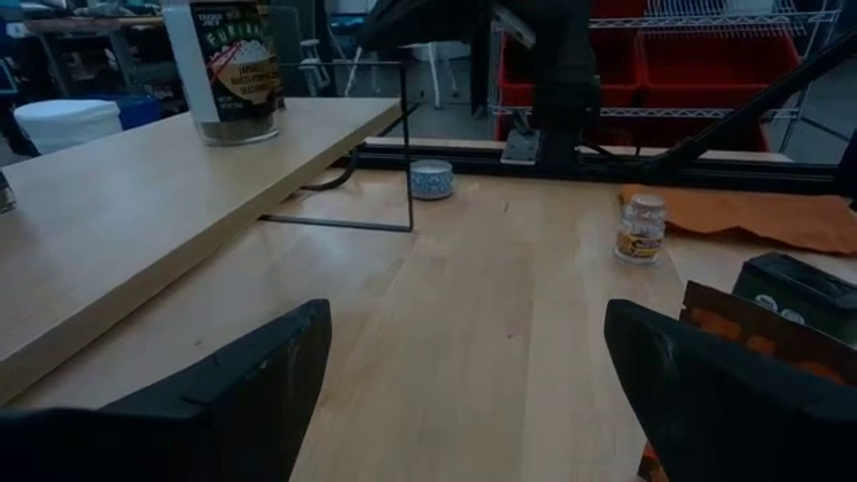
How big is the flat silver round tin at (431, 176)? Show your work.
Actual size ≈ 5.8 cm
Edges: (431, 159), (431, 200)
Size in pixels = 200 - 159 = 41 px
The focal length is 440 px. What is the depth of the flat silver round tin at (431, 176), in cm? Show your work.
Depth = focal length × actual size / size in pixels = 440 × 5.8 / 41 = 62.2 cm
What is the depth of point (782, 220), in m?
0.482
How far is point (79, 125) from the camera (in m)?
2.126
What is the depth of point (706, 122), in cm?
172.6
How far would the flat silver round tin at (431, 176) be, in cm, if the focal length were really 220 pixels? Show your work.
Depth = focal length × actual size / size in pixels = 220 × 5.8 / 41 = 31.1 cm
